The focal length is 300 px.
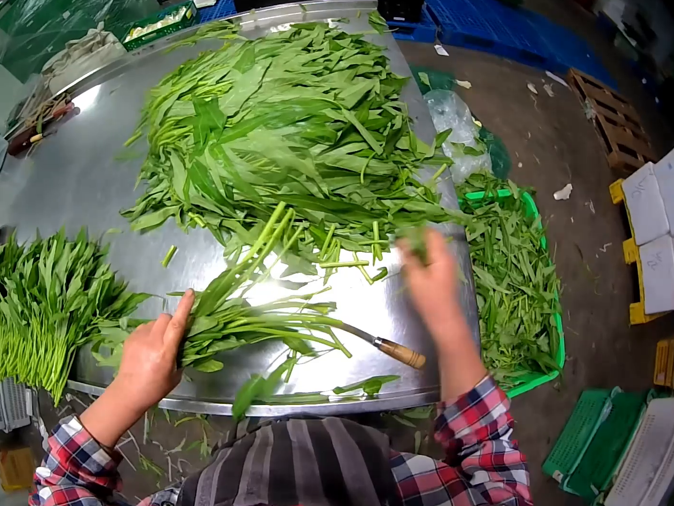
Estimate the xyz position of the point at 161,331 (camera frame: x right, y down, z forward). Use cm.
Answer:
(-19.0, 8.7, 27.3)

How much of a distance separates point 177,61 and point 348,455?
3.395ft

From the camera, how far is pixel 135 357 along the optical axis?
0.246 m

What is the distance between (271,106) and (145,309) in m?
0.463

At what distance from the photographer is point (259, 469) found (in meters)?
0.200

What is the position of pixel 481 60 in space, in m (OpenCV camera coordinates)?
(1.218, -1.522, 1.781)

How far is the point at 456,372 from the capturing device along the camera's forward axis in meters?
0.317

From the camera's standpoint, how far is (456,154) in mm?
914

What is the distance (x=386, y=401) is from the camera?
42.0cm

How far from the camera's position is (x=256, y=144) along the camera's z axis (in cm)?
43.8

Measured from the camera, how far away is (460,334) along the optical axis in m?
0.316

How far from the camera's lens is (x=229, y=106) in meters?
0.443

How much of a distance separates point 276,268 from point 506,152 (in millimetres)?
1044

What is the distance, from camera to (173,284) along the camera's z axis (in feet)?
1.646

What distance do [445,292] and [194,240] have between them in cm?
45.7

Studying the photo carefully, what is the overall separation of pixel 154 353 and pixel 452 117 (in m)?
1.108

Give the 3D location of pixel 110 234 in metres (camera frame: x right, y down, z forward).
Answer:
(-0.523, -0.048, 0.537)
